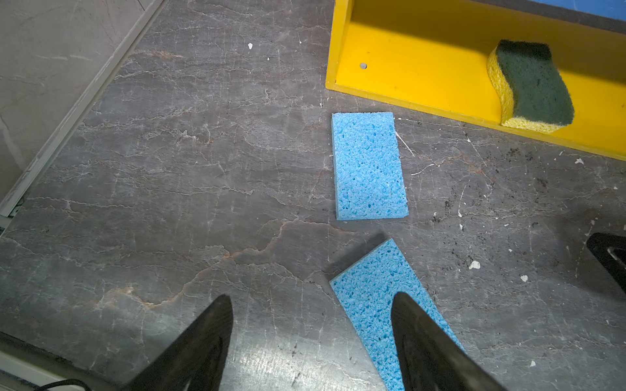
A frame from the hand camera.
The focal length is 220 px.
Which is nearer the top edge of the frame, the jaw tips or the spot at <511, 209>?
the spot at <511, 209>
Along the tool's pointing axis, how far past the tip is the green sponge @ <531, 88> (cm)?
21.8
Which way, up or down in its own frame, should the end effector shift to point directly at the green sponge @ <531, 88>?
up
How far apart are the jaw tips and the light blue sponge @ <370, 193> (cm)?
16.5
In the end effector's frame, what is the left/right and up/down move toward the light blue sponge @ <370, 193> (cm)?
right: 6.7 / down: 2.6
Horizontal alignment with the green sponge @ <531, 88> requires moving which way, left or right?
right
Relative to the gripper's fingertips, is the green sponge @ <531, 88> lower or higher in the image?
higher
